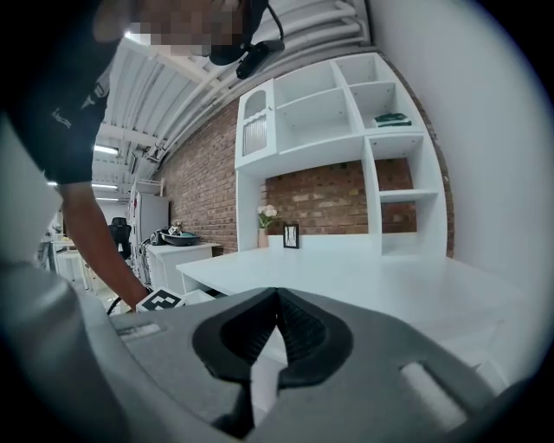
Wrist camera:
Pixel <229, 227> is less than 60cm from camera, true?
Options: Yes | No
No
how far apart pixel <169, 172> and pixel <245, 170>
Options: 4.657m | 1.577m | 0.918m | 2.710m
2.710m
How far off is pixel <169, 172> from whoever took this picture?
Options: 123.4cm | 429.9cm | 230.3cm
230.3cm
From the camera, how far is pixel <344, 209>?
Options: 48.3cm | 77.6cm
77.6cm
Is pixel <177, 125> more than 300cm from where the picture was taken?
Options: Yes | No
No
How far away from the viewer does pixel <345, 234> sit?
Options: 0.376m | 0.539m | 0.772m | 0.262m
0.772m
